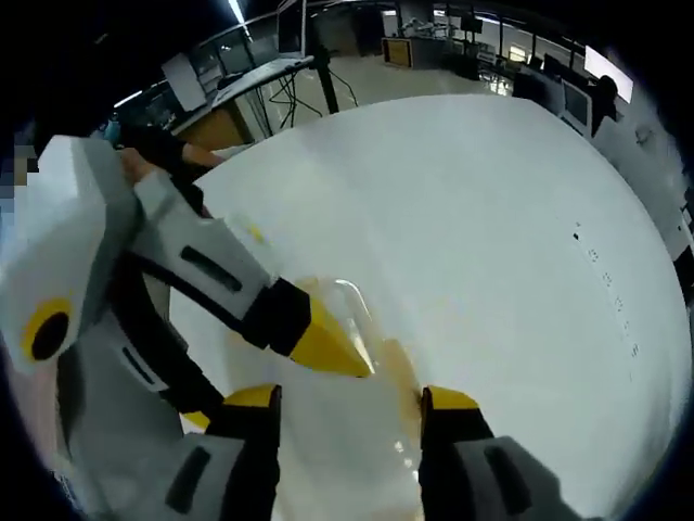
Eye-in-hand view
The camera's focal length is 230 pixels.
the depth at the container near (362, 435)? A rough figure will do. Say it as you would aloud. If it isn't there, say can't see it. sixteen centimetres
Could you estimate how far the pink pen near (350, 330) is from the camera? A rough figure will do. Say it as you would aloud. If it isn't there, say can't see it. can't see it
